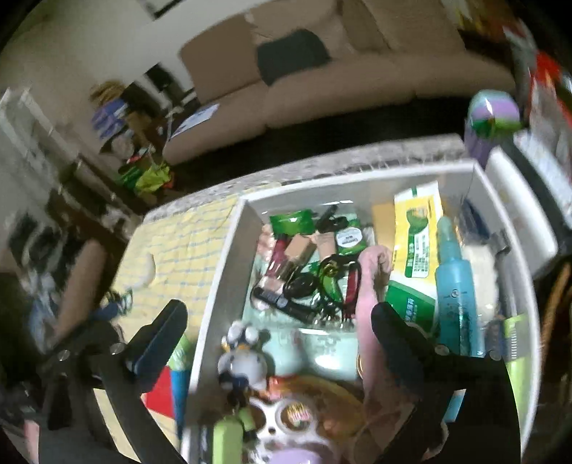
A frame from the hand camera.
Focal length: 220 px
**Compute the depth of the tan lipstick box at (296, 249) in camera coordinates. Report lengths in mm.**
255mm

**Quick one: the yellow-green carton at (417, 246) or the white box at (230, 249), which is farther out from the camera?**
The white box

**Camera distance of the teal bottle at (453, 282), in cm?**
14cm

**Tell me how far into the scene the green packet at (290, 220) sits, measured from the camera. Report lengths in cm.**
28cm

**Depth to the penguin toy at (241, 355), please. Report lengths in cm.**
18cm

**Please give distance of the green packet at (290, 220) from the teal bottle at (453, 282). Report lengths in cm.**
20cm

